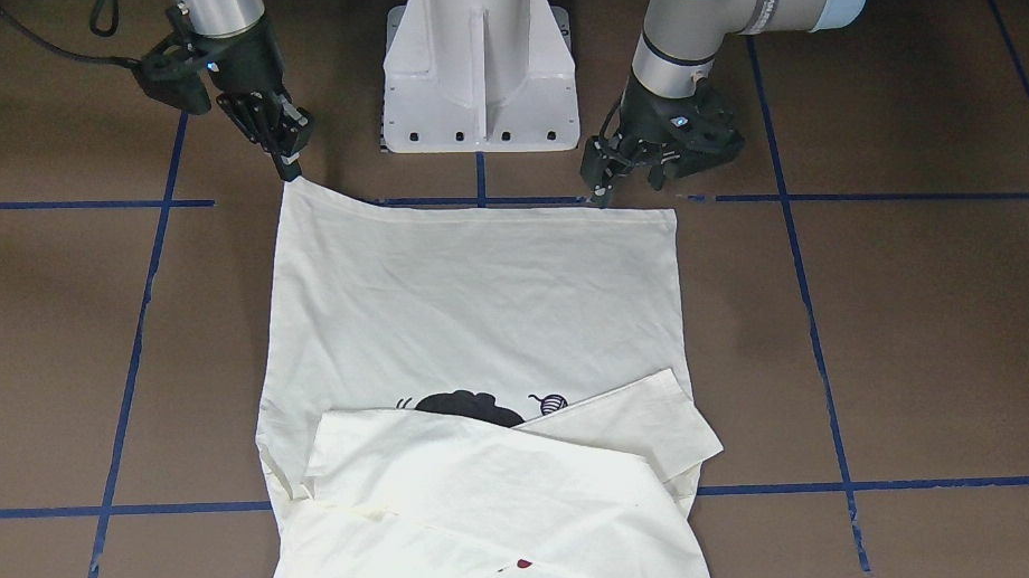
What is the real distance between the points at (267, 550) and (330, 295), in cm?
30.2
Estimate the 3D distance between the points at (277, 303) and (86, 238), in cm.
28.6
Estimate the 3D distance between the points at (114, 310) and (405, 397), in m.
0.368
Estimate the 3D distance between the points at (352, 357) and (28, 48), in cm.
68.5
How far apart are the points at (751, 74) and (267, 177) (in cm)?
69.4
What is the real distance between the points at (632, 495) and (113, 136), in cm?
81.8
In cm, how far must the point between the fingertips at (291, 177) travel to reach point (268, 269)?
11.5
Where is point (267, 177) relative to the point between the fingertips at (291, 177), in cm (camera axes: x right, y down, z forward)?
-6.5, -3.1, 10.9
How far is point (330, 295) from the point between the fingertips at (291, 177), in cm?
14.1
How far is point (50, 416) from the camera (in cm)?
84.9
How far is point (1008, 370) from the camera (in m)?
0.930
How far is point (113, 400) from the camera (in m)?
0.860
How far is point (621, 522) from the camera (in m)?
0.818
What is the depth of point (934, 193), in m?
1.040
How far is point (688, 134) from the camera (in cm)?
75.2
